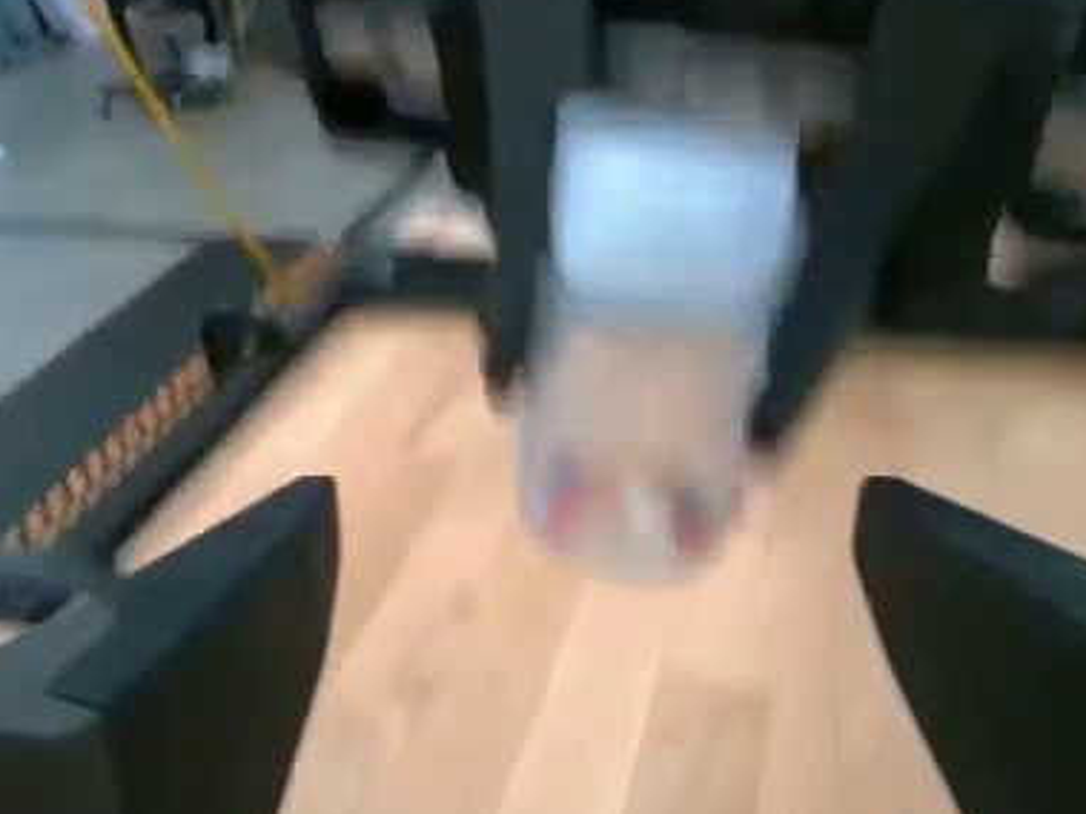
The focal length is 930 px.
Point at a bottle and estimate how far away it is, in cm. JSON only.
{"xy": [677, 199], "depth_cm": 11.4}
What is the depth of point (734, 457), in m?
0.129
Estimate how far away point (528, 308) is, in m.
0.131
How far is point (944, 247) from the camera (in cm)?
16.6
